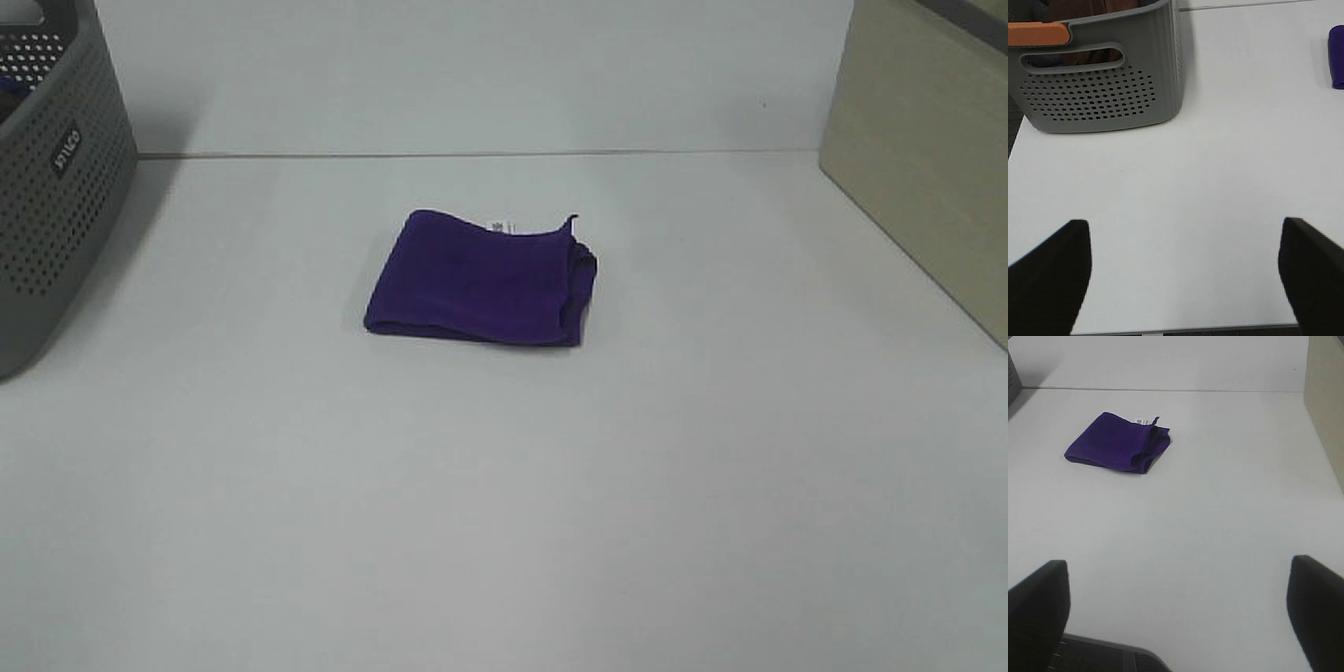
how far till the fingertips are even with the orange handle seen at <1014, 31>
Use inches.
10.9 inches
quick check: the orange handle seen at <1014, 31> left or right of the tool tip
left
